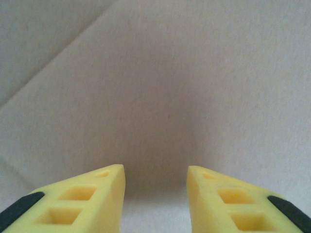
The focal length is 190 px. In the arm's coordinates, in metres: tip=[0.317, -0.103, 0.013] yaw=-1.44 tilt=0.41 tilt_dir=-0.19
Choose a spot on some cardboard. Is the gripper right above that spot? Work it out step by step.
Cardboard: at (160, 87)
Going straight down, the gripper lands at: (155, 172)
Error right in the picture ≈ 0.002 m
Error up in the picture ≈ 0.043 m
Picture right, in the arm's axes = (cos(yaw), sin(yaw)) = (cos(-1.44), sin(-1.44)) = (0.130, -0.991)
Picture up, in the arm's axes = (-sin(yaw), cos(yaw)) = (0.991, 0.130)
Move = error right × picture right + error up × picture up = 0.002 × (0.130, -0.991) + 0.043 × (0.991, 0.130) = (0.043, 0.004) m
Target = tip + move = (0.317, -0.103) + (0.043, 0.004) = (0.360, -0.099) m
Distance to move = √(0.043² + 0.004²) = 0.043 m
Lined up (within 0.02 m)? 0.043 ≥ 0.02, so no
